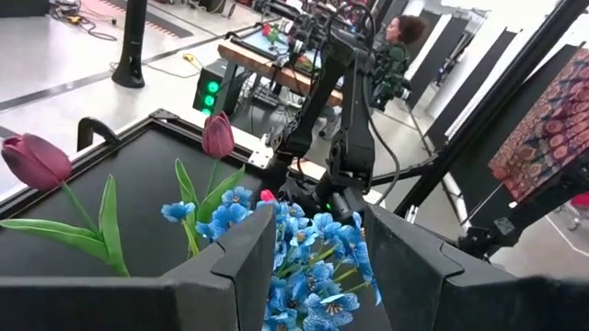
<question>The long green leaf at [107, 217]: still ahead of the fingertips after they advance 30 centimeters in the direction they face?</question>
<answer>no</answer>
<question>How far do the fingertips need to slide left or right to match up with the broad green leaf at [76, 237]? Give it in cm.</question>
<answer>Around 21.8 centimeters left.</answer>
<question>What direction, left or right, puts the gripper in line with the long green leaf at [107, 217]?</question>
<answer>left</answer>
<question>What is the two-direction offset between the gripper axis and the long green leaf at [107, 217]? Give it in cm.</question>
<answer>Move the gripper 20.2 centimeters left and 9.4 centimeters down.</answer>
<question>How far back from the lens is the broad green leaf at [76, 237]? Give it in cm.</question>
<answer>Its depth is about 27.9 centimeters.</answer>
